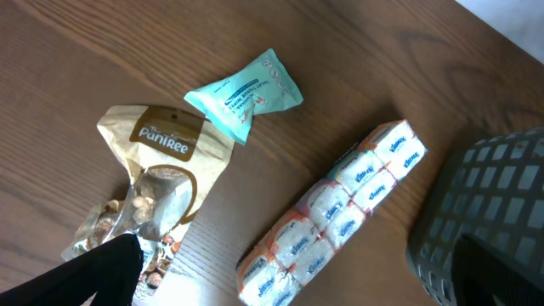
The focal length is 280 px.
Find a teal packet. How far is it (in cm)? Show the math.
Position in the image: (257, 92)
Edges: (211, 121), (286, 71)
Span in the image = sqrt((286 - 211)**2 + (121 - 71)**2) = 90 px
Real span ~ 11.5 cm
Distance = focal length * real span / span in the image = 280 * 11.5 / 90 = 35.8 cm
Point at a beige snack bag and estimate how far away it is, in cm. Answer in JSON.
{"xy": [171, 148], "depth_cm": 31.0}
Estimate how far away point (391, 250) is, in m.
0.391
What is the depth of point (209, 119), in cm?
32.4
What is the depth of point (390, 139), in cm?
31.6
